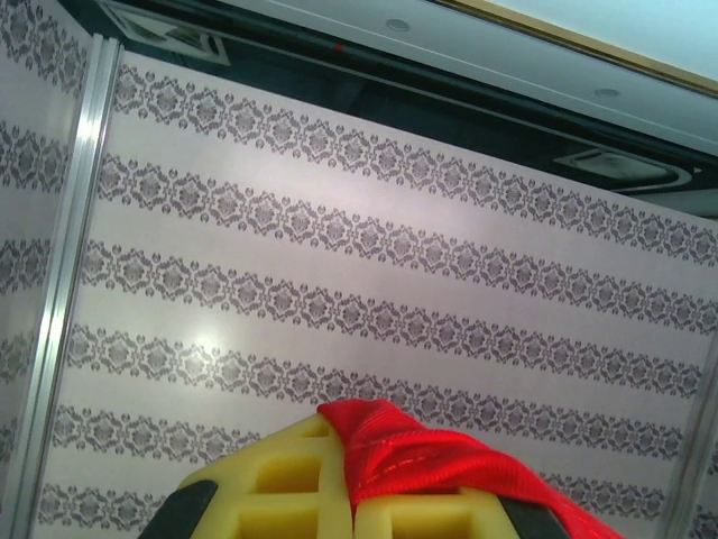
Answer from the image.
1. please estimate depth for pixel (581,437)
34.1 inches
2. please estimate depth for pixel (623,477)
35.1 inches
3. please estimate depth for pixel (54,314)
25.6 inches
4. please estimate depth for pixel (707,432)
34.3 inches
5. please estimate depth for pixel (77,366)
27.2 inches
